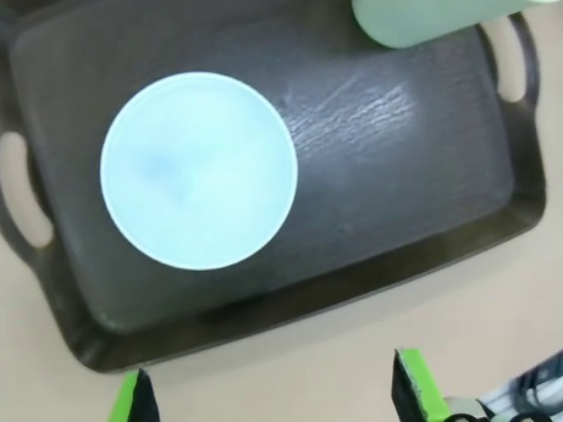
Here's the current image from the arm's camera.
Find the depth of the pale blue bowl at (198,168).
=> ~25.6cm.
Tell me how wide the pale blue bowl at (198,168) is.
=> ~11.6cm.
